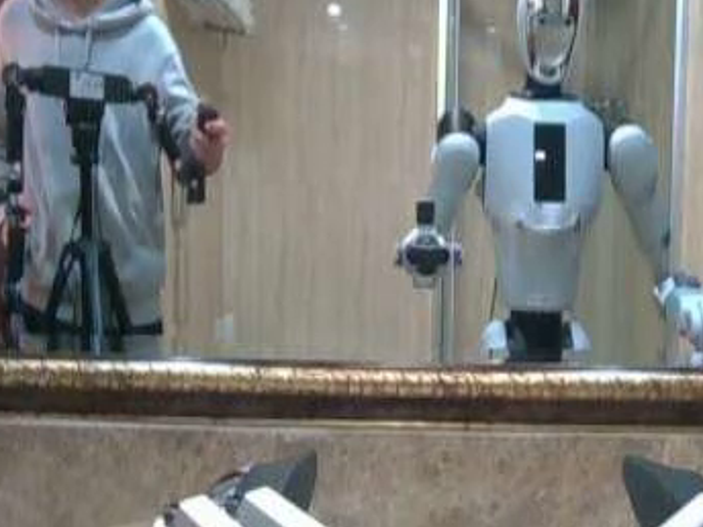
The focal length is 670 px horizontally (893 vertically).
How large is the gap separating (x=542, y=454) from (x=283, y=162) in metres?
1.397

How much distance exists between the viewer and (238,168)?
1.782m

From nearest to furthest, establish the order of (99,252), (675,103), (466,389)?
(466,389)
(99,252)
(675,103)

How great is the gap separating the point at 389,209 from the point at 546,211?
878 millimetres

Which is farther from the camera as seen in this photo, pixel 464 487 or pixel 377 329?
pixel 377 329

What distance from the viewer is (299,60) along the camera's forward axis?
5.977 ft

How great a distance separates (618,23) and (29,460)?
1.737 metres

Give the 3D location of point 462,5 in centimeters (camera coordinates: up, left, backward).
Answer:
(55.1, -31.9, -184.8)

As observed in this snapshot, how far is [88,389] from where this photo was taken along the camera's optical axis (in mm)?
508

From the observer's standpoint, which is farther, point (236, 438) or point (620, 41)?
point (620, 41)

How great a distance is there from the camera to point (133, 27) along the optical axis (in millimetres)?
1110

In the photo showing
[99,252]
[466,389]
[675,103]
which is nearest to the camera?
[466,389]

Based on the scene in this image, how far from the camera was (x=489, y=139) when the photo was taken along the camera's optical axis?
96.1 centimetres

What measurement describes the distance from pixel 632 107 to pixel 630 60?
10.4 cm

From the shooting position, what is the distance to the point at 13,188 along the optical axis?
1032mm

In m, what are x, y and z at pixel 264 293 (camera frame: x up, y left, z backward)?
(-0.056, 0.217, -1.760)

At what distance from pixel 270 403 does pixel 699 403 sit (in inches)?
12.31

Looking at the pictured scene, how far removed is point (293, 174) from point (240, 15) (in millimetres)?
342

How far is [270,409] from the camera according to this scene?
0.492 metres

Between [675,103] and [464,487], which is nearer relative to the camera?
[464,487]

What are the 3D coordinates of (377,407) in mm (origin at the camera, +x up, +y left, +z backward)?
(-78, -20, -485)

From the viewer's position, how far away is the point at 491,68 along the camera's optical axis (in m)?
1.839

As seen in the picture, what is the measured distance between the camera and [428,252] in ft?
2.661
